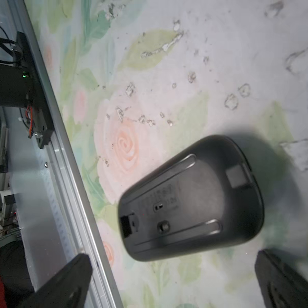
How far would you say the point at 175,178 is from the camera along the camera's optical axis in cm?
9.6

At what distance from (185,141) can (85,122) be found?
0.147 m

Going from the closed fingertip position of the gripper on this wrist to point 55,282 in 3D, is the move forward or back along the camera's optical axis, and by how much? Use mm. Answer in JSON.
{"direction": "back", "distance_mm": 19}

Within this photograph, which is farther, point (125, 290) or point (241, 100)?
point (125, 290)

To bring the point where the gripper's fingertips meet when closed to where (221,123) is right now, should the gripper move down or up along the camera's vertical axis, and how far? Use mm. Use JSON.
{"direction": "up", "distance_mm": 70}

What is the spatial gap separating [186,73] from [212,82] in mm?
20

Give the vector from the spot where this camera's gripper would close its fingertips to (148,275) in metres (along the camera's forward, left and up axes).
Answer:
(0.069, 0.013, -0.055)

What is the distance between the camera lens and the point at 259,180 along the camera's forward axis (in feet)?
0.284

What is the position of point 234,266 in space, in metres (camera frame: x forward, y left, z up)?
(0.100, -0.050, -0.064)

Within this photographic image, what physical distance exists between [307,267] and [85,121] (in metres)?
0.228

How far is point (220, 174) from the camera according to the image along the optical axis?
0.079m

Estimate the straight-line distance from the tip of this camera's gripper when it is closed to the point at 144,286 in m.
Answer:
0.105

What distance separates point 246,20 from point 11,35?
492 mm

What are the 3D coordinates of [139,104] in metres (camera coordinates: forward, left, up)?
(0.147, 0.011, 0.039)

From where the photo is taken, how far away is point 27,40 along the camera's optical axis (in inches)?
12.80

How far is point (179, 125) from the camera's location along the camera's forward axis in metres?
0.120

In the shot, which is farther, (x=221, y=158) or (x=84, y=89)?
(x=84, y=89)

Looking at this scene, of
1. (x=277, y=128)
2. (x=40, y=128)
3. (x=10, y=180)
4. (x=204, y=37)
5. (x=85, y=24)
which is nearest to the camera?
(x=277, y=128)

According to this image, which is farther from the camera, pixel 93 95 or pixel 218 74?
pixel 93 95

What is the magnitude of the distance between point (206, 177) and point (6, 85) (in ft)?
1.186

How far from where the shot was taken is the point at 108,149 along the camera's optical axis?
7.39 inches

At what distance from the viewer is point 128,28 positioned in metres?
0.147

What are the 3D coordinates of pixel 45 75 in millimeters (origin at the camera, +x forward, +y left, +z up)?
(287, 166, 113)

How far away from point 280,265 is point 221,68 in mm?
98

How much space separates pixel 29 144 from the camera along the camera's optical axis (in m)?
0.402

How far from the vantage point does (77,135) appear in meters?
0.236

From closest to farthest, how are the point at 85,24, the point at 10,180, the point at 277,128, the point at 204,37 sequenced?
the point at 277,128, the point at 204,37, the point at 85,24, the point at 10,180
